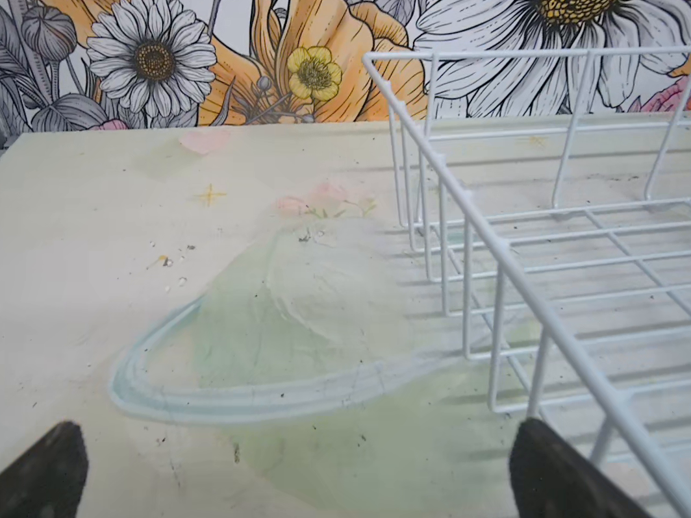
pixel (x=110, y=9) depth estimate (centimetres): 37.8
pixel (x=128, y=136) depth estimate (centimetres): 41.2
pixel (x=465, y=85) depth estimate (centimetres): 49.1
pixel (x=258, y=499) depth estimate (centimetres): 19.7
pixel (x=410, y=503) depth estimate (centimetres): 20.3
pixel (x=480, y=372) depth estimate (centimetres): 25.2
